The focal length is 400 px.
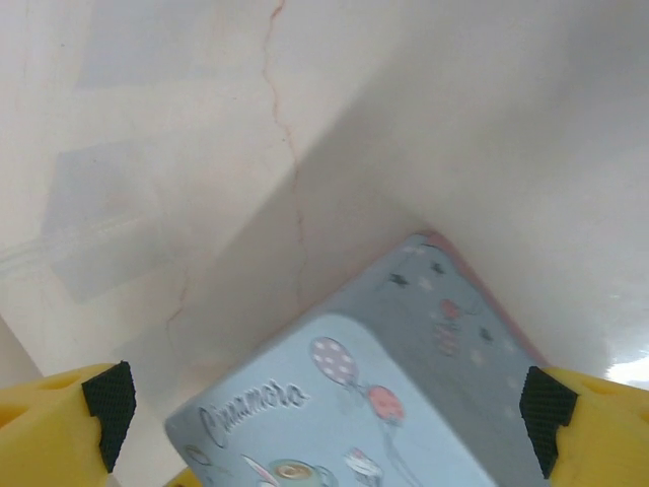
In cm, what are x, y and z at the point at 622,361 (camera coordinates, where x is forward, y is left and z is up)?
(15.0, -11.4, -4.5)

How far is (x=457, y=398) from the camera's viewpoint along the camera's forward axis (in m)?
0.117

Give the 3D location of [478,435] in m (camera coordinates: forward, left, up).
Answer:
(0.114, -0.045, -0.055)

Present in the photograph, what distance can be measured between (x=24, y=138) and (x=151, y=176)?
6.85 inches

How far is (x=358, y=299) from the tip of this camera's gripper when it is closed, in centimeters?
3.2

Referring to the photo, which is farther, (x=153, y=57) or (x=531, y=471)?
(x=153, y=57)

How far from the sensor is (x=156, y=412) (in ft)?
1.343

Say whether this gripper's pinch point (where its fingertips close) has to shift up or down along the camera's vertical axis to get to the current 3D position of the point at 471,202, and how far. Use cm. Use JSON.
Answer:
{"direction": "up", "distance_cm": 5.0}

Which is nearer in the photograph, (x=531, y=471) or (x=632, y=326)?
(x=531, y=471)

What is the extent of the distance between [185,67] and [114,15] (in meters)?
0.063

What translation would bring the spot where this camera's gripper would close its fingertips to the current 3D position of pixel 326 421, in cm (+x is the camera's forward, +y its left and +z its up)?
(4.3, 0.0, -2.8)

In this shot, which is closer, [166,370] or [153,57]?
[153,57]

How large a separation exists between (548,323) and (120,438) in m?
0.155

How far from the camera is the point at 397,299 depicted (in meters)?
0.126

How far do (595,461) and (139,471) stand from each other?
1.925 feet

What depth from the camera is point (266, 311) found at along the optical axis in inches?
9.96

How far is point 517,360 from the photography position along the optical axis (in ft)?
0.500

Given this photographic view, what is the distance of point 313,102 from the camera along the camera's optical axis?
0.594 ft

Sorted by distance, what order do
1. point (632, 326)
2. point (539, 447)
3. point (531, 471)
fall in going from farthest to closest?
point (632, 326)
point (531, 471)
point (539, 447)

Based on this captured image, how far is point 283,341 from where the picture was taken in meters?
0.134

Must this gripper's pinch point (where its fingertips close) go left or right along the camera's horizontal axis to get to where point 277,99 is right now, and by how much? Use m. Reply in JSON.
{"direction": "left", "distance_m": 0.023}

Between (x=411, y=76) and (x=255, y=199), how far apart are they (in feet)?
0.352

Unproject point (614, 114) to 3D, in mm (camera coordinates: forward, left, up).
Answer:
(125, -92, 41)

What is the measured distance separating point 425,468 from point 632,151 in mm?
119

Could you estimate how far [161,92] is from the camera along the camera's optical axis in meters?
0.232

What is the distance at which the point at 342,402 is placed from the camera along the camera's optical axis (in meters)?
0.129

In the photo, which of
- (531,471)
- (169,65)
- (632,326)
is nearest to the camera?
(531,471)
